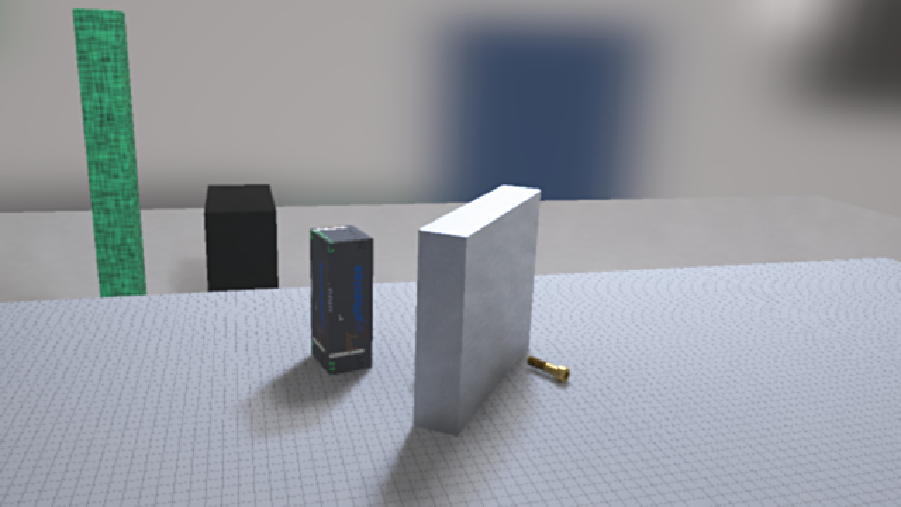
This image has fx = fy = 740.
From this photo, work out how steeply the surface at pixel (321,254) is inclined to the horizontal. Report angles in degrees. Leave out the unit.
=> 90
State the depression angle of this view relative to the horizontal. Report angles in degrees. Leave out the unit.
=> 16
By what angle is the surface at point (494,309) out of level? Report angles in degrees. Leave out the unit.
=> 90
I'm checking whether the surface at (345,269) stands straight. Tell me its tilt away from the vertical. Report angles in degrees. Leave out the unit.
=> 0
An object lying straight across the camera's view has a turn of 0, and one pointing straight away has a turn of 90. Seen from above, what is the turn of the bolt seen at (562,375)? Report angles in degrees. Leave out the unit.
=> 46
